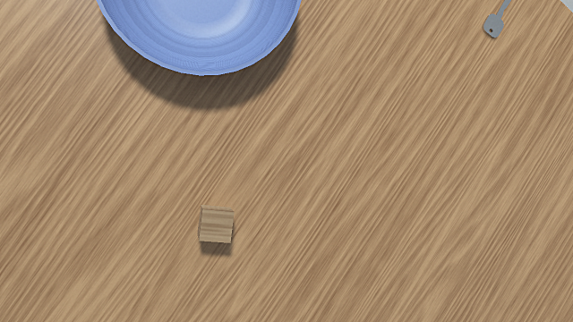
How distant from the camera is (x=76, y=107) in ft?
1.197

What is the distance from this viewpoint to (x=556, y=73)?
475 millimetres

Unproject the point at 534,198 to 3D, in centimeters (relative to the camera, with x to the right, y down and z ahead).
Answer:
(26.0, 3.9, 47.7)

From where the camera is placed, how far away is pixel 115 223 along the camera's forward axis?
0.377 m

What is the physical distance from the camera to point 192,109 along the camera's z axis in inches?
15.23

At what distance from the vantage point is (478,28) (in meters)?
0.449

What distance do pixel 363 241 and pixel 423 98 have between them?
0.489ft

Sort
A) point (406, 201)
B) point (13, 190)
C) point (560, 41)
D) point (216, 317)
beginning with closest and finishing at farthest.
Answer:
point (13, 190) < point (216, 317) < point (406, 201) < point (560, 41)

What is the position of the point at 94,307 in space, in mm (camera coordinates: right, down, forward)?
(-159, 121, 377)

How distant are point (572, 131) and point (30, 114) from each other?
519 mm

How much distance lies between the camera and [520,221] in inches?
18.68

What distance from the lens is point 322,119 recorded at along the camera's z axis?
16.36 inches

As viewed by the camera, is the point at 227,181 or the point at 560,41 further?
the point at 560,41

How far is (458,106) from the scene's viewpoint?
17.67 inches

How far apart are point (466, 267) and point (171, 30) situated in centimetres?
36.2

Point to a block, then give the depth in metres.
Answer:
(215, 224), 0.371 metres

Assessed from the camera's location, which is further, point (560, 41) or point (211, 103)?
point (560, 41)

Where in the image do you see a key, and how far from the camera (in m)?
(495, 21), 0.450 m

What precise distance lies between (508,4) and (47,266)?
488 millimetres
